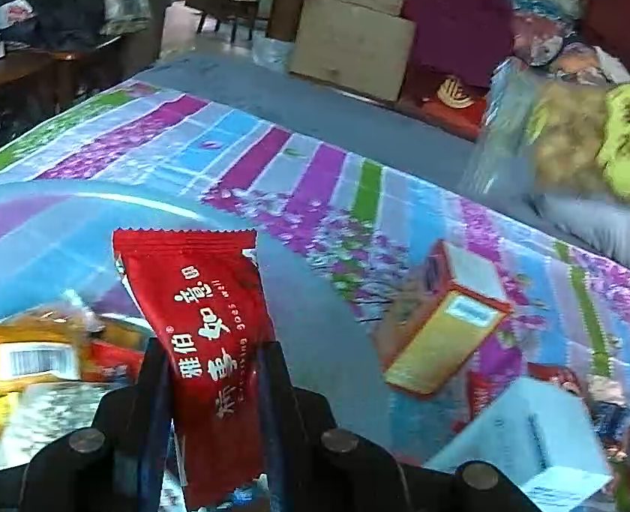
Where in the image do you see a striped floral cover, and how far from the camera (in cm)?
(297,180), 75.5 cm

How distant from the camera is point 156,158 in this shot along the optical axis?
2.189ft

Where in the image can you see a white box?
[528,442]

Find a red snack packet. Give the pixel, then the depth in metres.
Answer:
(204, 331), 0.112 metres

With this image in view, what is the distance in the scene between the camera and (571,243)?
0.954 metres

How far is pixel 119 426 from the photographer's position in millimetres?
79

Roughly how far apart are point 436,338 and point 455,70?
1426 mm

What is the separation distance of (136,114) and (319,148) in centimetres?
36.2

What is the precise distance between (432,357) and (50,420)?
0.338 metres

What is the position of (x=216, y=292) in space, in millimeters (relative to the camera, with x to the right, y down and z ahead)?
(-26, 10, 120)

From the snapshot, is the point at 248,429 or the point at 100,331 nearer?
the point at 248,429

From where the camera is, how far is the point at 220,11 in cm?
388.1

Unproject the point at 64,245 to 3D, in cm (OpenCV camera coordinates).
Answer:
(-26.7, -1.0, 44.3)

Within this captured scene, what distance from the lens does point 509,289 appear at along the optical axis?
0.707 metres

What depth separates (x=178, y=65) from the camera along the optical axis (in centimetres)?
109.3

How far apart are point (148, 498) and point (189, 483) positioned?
0.046 m

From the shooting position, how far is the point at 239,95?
1017 millimetres

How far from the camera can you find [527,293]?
28.28 inches

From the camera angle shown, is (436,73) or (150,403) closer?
(150,403)

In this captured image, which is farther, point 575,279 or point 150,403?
point 575,279

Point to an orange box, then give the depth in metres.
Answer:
[443, 331], 0.411 metres
